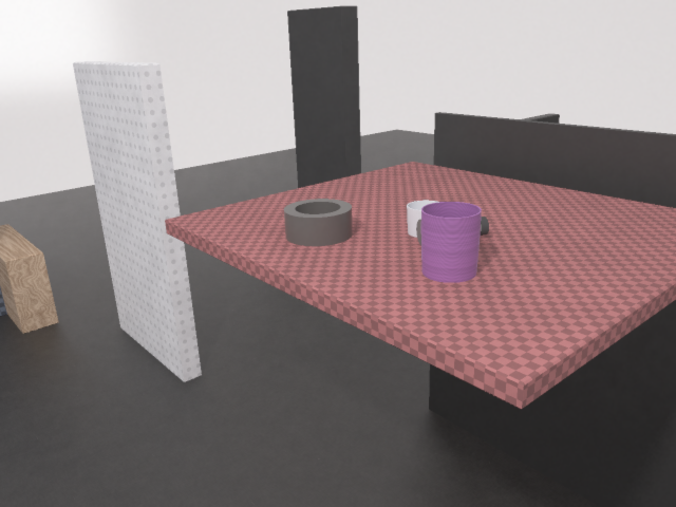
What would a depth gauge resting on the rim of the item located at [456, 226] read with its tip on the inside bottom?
Approximately 0.087 meters.
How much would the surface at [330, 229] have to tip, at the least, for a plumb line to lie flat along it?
Approximately 0 degrees.
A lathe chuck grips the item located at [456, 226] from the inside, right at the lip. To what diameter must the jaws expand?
Approximately 0.076 meters.
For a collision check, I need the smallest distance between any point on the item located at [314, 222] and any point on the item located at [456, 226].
Approximately 0.151 meters.
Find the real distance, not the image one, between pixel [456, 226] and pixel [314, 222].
Approximately 0.257 meters.
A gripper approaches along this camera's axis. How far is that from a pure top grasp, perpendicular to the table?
Approximately 70 degrees.
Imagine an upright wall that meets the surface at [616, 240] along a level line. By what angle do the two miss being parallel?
Approximately 90 degrees.
